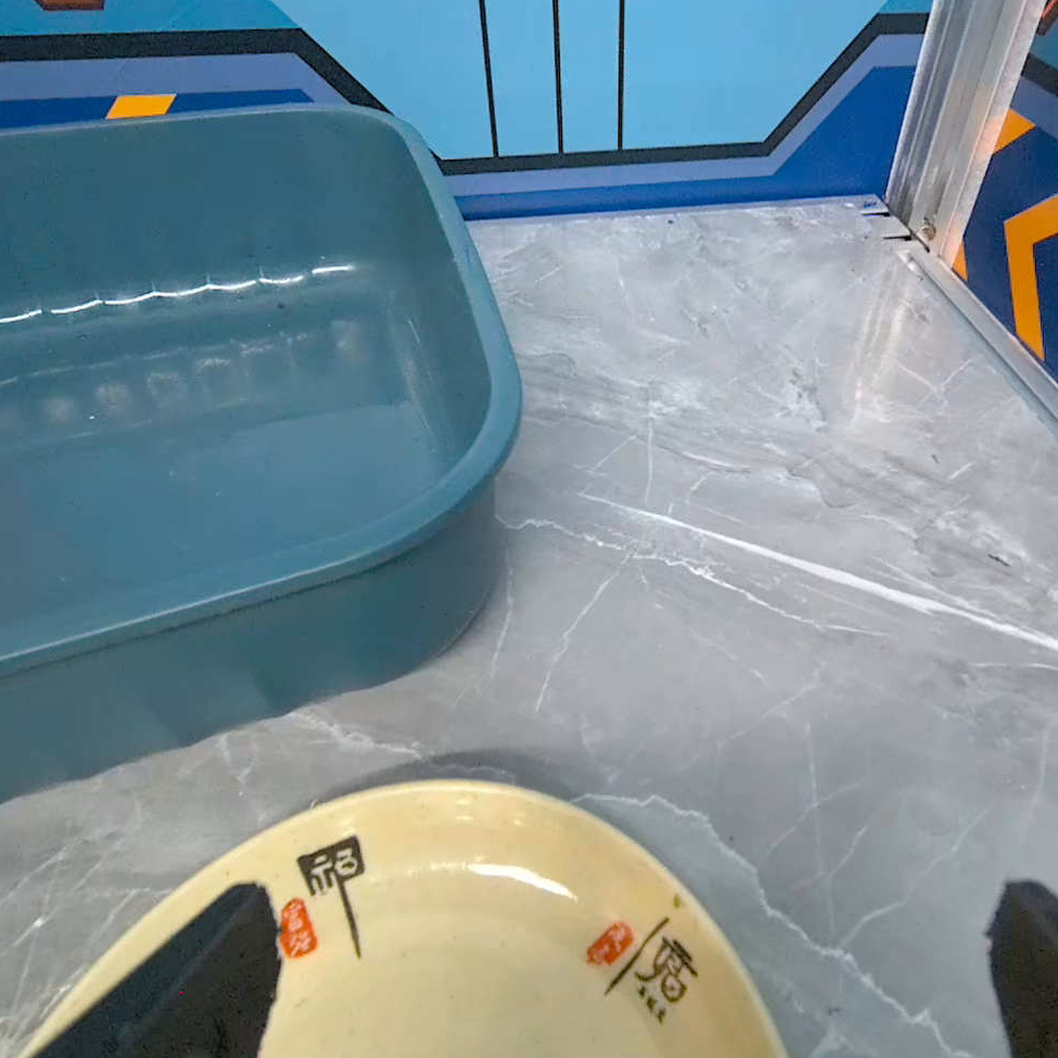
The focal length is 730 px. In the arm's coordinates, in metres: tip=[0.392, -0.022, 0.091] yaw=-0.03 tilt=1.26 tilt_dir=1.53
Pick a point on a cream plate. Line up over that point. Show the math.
Cream plate: at (514, 1008)
Where the gripper would land: (615, 1056)
Offset right in the image ≈ -0.021 m
Offset up in the image ≈ 0.008 m
Image right, in the arm's axes = (cos(yaw), sin(yaw)) = (cos(-0.03), sin(-0.03)) = (1.000, -0.030)
Image up, in the arm's axes = (-sin(yaw), cos(yaw)) = (0.030, 1.000)
Move = offset right · image right + offset up · image up = -0.021 · (1.000, -0.030) + 0.008 · (0.030, 1.000) = (-0.021, 0.009) m
Target = tip + move = (0.392, -0.022) + (-0.021, 0.009) = (0.371, -0.013) m
Distance to move = √((-0.021)² + 0.009²) = 0.023 m
Lined up before the move (within 0.02 m)? 0.023 ≥ 0.02, so no
